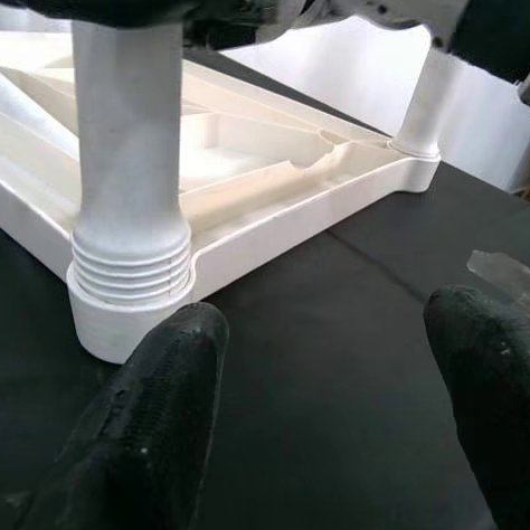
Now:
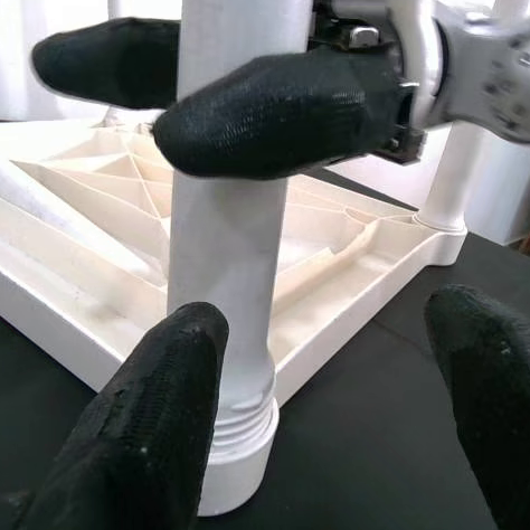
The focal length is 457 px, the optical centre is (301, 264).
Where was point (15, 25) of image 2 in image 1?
out of view
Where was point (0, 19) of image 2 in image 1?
out of view
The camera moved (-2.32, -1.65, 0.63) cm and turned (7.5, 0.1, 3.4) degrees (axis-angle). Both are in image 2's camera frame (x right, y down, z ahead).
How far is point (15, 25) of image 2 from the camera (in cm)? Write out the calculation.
In image 1: out of view, so can't triangulate
Estimated depth ≈ 59.0 cm
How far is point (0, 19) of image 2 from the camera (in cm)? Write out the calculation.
In image 1: out of view, so can't triangulate
Estimated depth ≈ 57.7 cm
